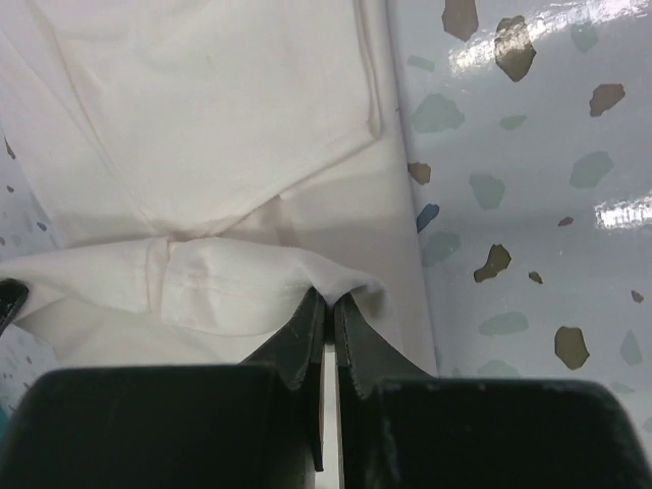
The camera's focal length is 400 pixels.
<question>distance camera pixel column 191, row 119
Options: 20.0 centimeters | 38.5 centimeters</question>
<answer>20.0 centimeters</answer>
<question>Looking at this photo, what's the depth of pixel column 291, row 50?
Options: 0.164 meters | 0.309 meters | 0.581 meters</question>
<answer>0.164 meters</answer>
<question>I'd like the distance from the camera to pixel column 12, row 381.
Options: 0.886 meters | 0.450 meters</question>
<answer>0.450 meters</answer>
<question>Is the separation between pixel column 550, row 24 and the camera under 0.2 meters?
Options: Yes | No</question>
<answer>Yes</answer>
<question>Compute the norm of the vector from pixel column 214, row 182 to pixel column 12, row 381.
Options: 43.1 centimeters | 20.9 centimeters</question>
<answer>43.1 centimeters</answer>
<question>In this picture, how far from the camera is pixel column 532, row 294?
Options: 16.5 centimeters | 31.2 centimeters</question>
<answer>16.5 centimeters</answer>
